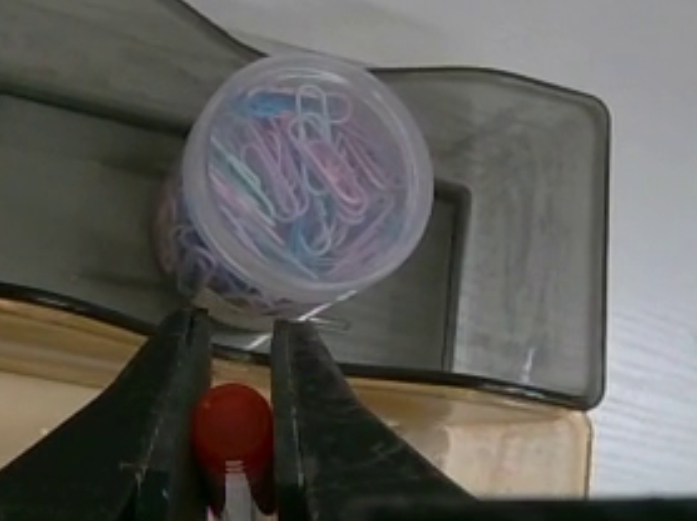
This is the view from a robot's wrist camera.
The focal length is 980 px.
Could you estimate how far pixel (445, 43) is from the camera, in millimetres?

311 millimetres.

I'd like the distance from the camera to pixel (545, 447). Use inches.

9 inches.

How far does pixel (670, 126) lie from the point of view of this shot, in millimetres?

338 millimetres.

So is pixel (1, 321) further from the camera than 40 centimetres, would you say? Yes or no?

No.

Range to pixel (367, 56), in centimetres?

30 centimetres.

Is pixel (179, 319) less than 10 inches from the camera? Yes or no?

Yes.

